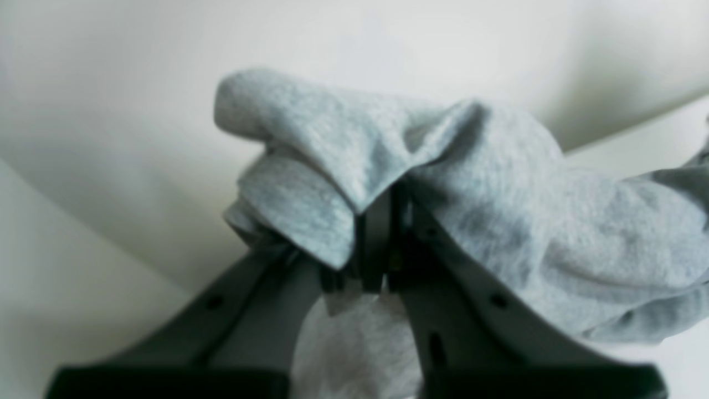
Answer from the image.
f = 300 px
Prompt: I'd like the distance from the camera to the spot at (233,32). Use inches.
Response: ~16.8 inches

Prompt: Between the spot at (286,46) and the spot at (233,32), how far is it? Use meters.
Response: ~0.075 meters

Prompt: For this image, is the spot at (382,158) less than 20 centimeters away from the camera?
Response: yes

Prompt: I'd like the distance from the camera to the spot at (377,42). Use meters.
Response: ~0.458 meters

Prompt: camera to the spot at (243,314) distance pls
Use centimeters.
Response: ~6.2 centimeters

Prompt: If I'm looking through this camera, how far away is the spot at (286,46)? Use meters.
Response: ~0.446 meters

